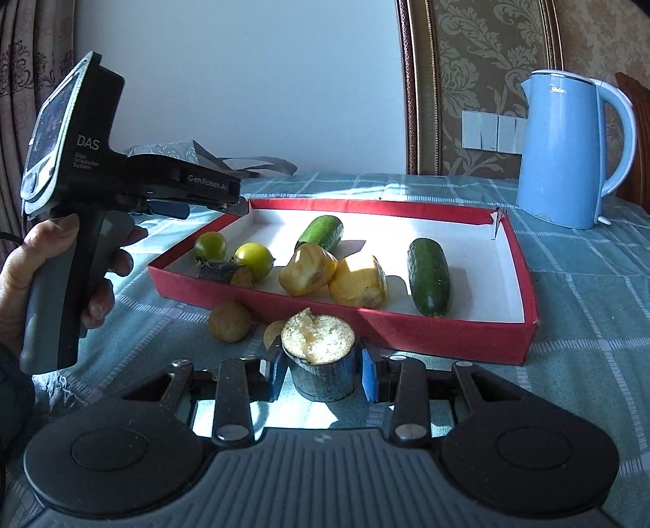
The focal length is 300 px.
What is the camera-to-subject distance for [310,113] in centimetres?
69.6

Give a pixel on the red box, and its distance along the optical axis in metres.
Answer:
(446, 333), 0.161 metres

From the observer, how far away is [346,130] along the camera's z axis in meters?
0.694

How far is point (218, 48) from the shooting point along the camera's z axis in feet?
2.154

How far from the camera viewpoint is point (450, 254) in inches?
10.99

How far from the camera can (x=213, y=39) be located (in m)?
0.643

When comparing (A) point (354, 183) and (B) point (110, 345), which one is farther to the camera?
(A) point (354, 183)

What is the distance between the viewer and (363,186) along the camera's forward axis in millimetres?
526

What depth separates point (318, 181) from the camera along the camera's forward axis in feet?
1.883

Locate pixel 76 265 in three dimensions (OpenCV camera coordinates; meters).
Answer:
(-0.142, -0.003, 0.134)

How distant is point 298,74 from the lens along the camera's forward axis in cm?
65.3

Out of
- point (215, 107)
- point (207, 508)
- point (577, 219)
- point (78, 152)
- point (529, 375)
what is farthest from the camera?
point (215, 107)

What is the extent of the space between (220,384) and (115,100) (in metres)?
0.177

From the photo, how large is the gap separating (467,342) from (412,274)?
0.077 meters

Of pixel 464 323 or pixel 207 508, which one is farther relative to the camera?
pixel 464 323

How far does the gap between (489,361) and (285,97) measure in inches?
29.76

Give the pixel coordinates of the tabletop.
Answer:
(588, 325)

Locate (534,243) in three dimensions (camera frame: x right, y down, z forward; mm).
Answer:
(253, -33, 297)

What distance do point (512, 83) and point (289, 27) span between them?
56.0 cm
